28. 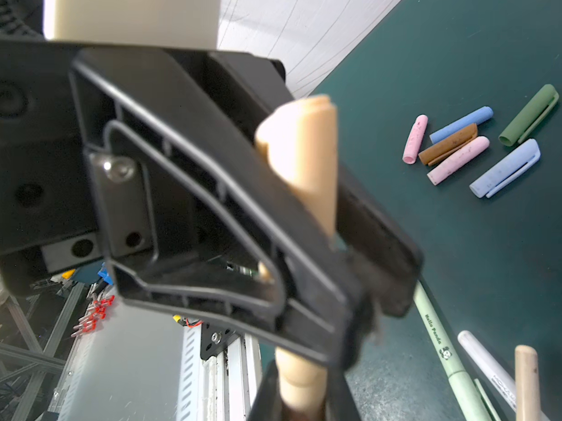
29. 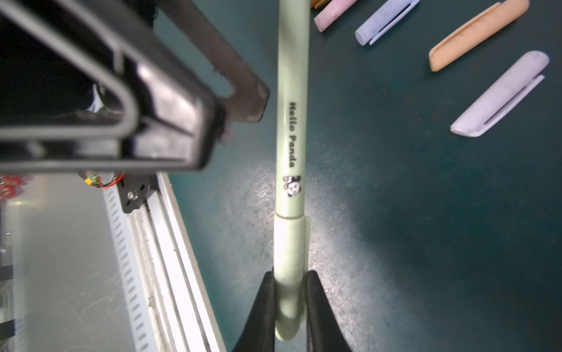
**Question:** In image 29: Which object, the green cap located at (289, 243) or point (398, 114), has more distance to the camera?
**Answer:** point (398, 114)

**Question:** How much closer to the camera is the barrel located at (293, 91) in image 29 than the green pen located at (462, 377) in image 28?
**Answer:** 0.120 m

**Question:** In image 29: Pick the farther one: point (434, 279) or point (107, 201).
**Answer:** point (107, 201)

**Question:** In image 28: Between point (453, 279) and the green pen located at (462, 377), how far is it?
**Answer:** 0.069 m

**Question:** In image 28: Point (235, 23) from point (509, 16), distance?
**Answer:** 0.439 m

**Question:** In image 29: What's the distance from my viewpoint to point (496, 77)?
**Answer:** 0.136 m

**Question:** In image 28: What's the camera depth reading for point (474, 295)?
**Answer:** 0.217 m

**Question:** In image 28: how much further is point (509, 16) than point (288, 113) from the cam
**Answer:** 0.272 m

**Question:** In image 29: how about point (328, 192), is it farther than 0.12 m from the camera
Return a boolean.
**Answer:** true

